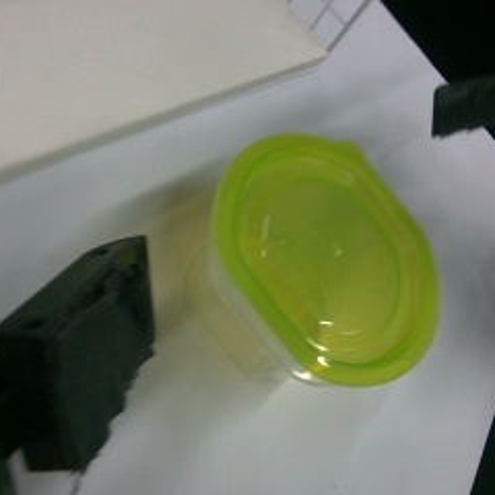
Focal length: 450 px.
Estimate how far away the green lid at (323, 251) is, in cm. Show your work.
Physical span ≈ 10.0 cm
Opposite edges: (246, 151), (413, 367)
Apparent span = sqrt((413 - 246)^2 + (367 - 151)^2) = 273 px
Depth = focal length * physical span / apparent span = 450 * 10.0 / 273 = 16.5 cm
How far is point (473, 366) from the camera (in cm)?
28.3
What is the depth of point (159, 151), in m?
0.222
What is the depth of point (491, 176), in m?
0.427
